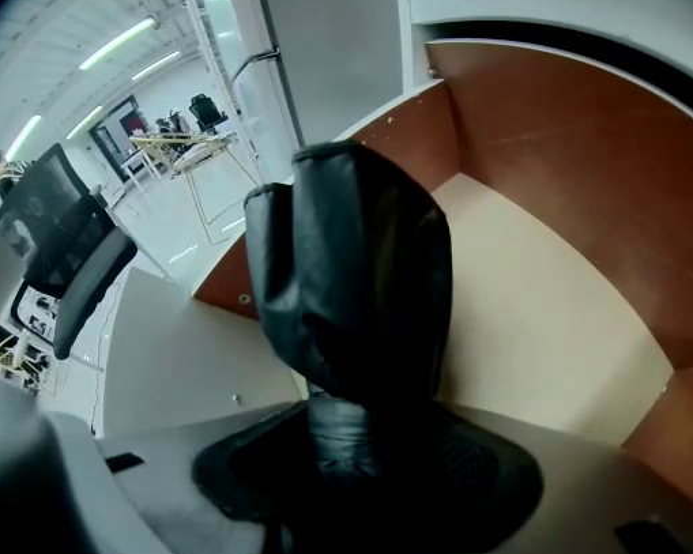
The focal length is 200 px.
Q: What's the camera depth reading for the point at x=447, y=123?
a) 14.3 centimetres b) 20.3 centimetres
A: a) 14.3 centimetres
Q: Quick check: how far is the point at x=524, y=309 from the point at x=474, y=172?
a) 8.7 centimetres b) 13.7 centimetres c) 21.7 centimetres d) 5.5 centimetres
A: b) 13.7 centimetres
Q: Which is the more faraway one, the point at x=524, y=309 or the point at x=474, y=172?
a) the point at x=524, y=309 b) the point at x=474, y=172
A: b) the point at x=474, y=172
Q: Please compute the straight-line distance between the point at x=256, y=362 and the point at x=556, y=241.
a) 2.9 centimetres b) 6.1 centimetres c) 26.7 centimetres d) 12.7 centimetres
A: c) 26.7 centimetres
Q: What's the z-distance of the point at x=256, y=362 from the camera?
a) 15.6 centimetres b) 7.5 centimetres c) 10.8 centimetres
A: a) 15.6 centimetres
